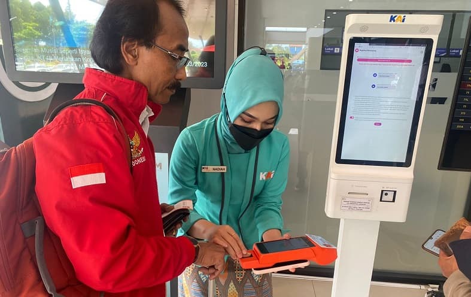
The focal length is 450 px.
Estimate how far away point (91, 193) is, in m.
0.93
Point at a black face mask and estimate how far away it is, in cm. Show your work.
Location: (248, 135)
Edges: (230, 133), (269, 134)
Span in the image = sqrt((269 - 230)**2 + (134 - 133)**2) = 39 px
True span ~ 12.9 cm
Distance = focal length * true span / span in the image = 450 * 12.9 / 39 = 148.8 cm
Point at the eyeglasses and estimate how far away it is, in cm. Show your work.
Location: (173, 55)
Edges: (149, 42), (187, 63)
Span in the image = sqrt((187 - 149)**2 + (63 - 42)**2) = 43 px
True span ~ 11.2 cm
Distance = focal length * true span / span in the image = 450 * 11.2 / 43 = 117.2 cm
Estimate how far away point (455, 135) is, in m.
1.82
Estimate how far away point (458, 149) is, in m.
1.85
